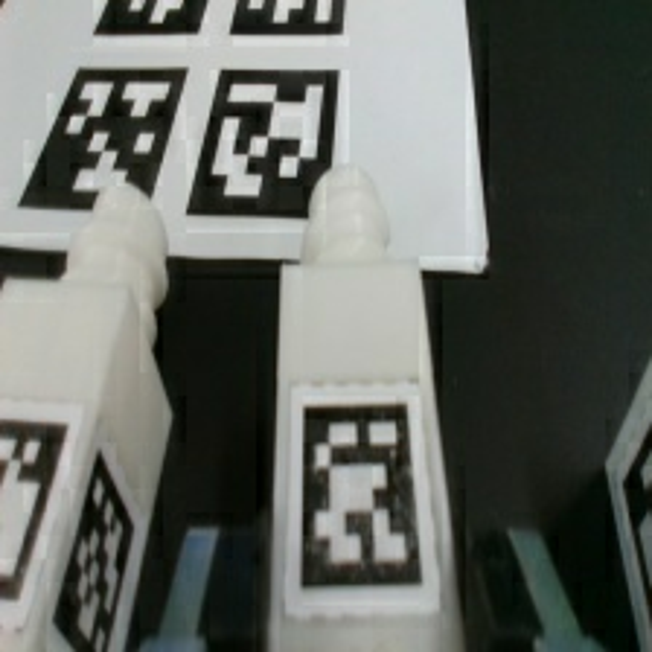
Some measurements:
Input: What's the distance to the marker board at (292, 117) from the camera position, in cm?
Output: About 17.2 cm from the camera.
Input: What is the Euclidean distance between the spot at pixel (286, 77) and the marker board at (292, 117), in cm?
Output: About 1.5 cm, straight-line.
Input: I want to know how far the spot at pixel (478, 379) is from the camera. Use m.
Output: That's 0.125 m.
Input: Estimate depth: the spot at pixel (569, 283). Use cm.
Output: Depth: 13.5 cm.
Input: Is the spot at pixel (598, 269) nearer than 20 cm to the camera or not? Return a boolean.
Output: True
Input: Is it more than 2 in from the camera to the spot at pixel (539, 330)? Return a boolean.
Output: True
